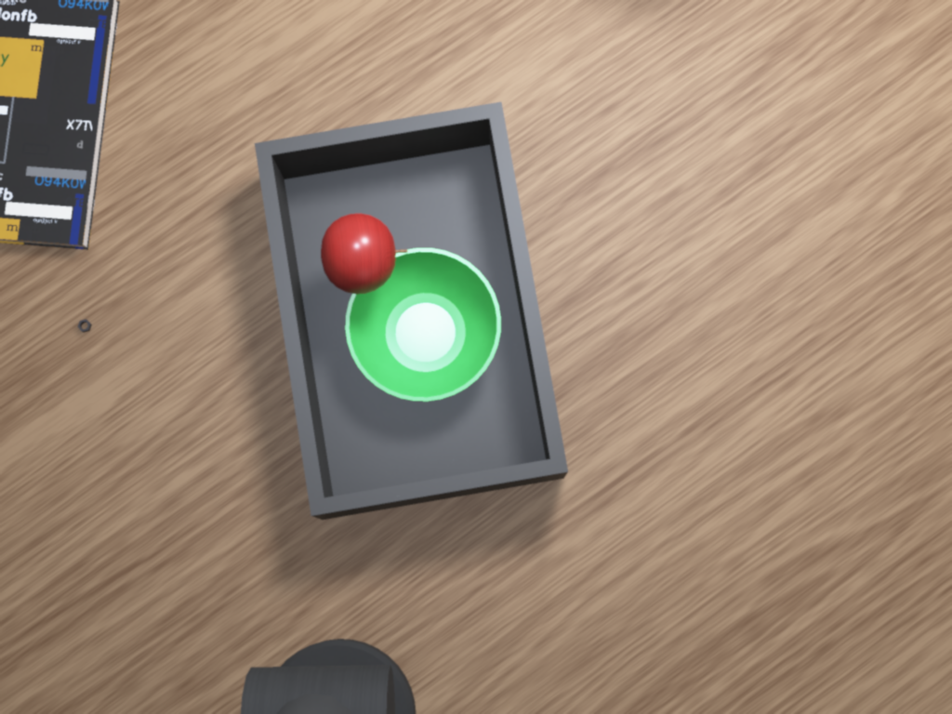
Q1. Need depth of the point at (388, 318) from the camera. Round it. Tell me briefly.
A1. Roughly 1.2 m.

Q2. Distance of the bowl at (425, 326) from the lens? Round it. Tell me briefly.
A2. 1.2 m from the camera.

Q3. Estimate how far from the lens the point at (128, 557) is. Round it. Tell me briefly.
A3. About 1.2 m.

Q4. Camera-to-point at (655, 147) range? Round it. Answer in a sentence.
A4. It's about 1.2 m away.

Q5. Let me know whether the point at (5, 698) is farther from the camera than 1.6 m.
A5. no

